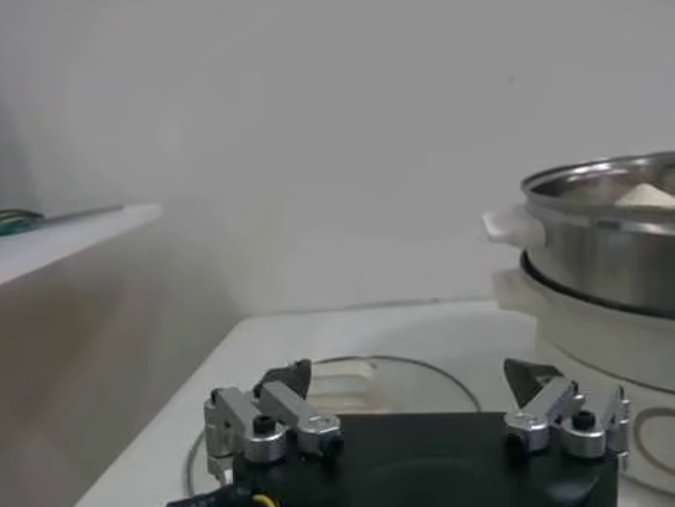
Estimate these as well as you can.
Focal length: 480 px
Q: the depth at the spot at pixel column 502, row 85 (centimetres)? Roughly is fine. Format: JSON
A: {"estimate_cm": 65}
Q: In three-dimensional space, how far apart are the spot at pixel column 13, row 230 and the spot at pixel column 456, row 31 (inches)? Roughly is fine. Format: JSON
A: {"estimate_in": 24}
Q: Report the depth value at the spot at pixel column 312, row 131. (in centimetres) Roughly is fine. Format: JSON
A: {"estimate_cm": 71}
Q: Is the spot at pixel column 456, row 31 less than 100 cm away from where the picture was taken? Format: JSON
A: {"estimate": true}
